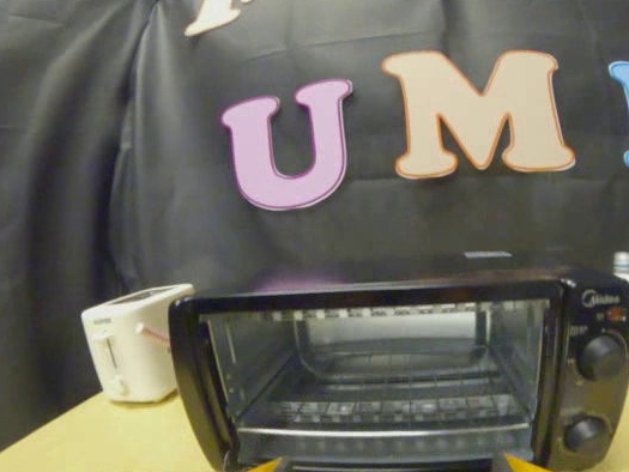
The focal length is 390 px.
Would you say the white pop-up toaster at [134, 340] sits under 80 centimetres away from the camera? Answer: yes
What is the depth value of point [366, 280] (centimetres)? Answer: 27.3
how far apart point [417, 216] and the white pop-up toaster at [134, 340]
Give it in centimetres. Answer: 57.1
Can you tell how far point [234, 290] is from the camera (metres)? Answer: 0.301
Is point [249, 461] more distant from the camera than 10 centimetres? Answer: yes
